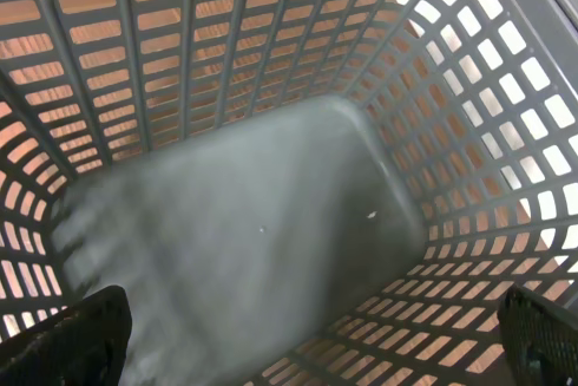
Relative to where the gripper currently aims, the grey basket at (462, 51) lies 135 mm right and 21 mm up.
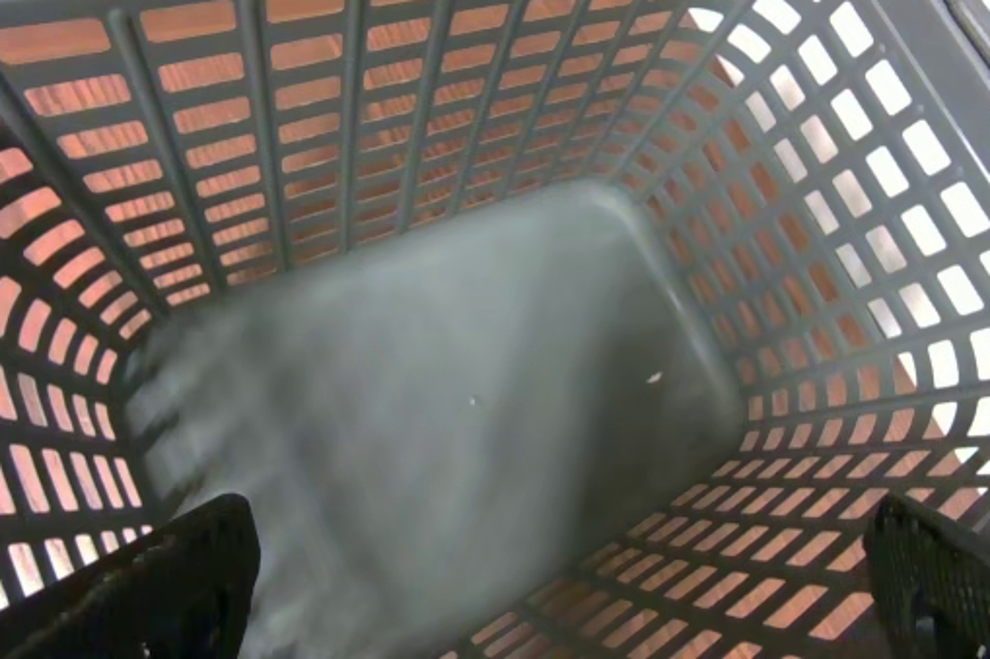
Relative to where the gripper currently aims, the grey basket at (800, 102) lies 138 mm right and 22 mm up.
